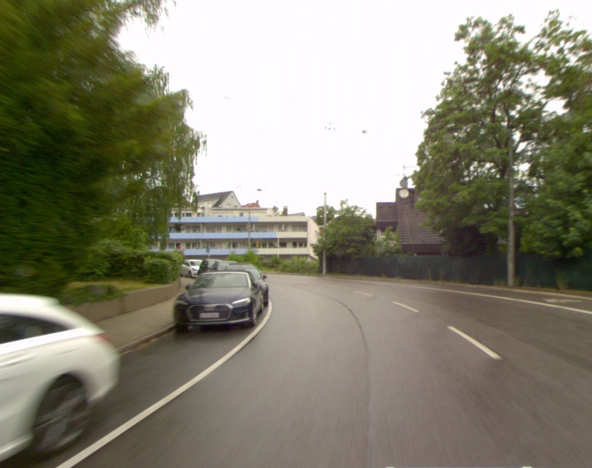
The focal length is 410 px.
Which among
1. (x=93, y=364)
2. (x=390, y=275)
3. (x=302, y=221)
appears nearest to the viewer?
(x=93, y=364)

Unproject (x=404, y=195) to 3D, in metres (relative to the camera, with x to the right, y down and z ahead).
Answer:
(10.59, -3.68, 37.73)

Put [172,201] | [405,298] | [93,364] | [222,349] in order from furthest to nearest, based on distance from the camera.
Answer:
[172,201], [405,298], [222,349], [93,364]

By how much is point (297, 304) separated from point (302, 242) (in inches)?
2416

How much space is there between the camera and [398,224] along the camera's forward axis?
125 ft

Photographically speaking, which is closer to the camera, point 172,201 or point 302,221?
point 172,201

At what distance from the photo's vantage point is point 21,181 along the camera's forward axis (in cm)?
824

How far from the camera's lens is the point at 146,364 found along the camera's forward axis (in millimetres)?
7697

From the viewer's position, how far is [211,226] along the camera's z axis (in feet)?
248

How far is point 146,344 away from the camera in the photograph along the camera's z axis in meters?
9.14

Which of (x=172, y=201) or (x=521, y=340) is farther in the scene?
(x=172, y=201)

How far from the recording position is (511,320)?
939 centimetres

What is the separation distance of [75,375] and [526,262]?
63.6 feet

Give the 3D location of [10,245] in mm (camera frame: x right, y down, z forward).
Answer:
(-4720, 254, 8424)

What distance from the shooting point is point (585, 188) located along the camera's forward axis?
14.8 m

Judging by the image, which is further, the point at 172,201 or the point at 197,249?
the point at 197,249

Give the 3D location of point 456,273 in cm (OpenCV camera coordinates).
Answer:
(1056, 252, 2473)

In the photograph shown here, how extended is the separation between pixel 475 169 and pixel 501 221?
39.7ft

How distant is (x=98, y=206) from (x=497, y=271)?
18458mm

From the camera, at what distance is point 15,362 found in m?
3.75

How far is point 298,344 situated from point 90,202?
5.51m

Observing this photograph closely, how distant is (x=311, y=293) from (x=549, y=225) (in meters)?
11.8

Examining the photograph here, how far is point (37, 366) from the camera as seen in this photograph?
12.7 feet
